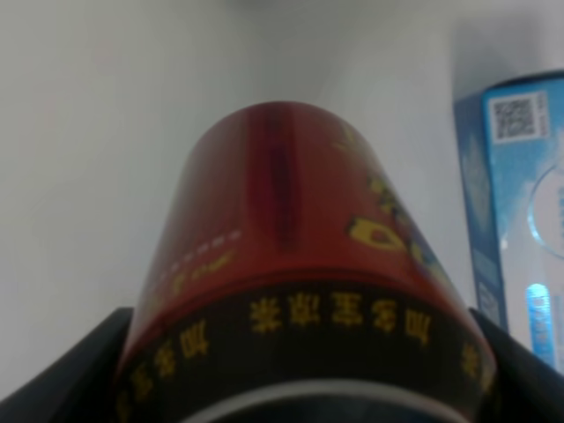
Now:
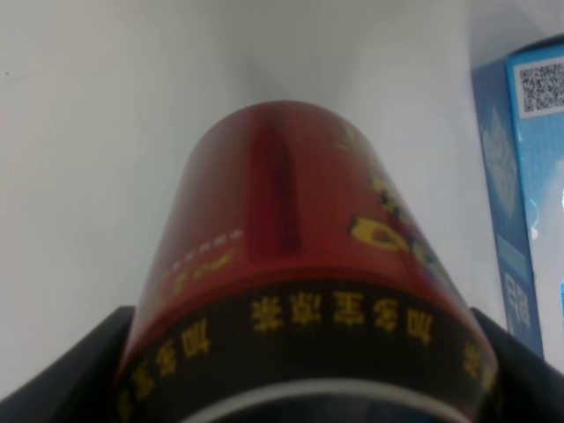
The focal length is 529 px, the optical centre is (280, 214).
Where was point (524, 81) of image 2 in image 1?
[497, 112]
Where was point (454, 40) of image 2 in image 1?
[438, 74]
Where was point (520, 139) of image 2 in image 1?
[493, 162]
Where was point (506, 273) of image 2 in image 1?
[480, 283]
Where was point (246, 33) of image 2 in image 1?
[255, 60]
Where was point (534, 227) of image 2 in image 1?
[504, 239]
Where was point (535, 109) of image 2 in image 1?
[506, 137]
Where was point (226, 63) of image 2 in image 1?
[237, 85]
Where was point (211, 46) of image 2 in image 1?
[223, 70]
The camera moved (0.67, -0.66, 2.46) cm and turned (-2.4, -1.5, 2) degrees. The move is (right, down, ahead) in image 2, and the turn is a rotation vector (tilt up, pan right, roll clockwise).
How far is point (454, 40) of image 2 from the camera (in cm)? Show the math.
In image 1: (438, 74)
Lens distortion: small
Corrected for the turn = (438, 74) rotated by (2.4, 1.5, -2) degrees = (450, 43)
Shift in x = 450 - 454 = -4 px, too small to triangulate
Depth ≈ 22.2 cm
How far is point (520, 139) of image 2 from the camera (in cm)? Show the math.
In image 1: (493, 162)
Lens distortion: small
Corrected for the turn = (493, 162) rotated by (2.4, 1.5, -2) degrees = (508, 131)
Shift in x = 508 - 520 = -12 px
Pixels from centre = 508 - 280 = 228 px
Depth = (focal length * move right - pixels from centre * move ahead) / shift = (529 * 0.67 - 228 * 2.46) / (-12) = (354.43 - 560.88) / (-12) = -206.45 / (-12) = 17.2 cm
